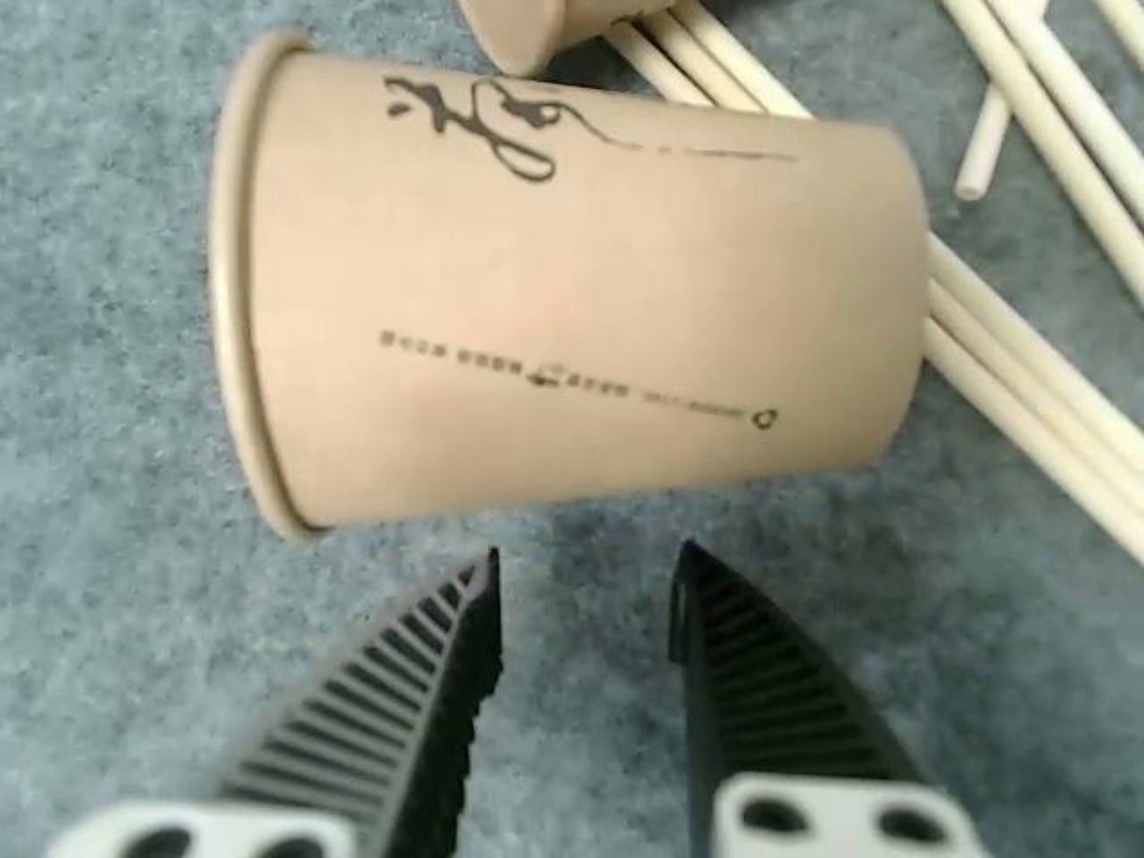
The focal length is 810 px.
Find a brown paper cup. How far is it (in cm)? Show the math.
Pixel: (537, 295)
Edges: (210, 285), (926, 285)
Apparent span = 926 − 210 = 716 px
Actual span ≈ 8.3 cm
Depth = focal length × actual span ÷ apparent span = 810 × 8.3 ÷ 716 = 9.4 cm
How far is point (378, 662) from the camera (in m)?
0.099
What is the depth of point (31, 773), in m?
0.146
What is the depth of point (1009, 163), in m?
0.154
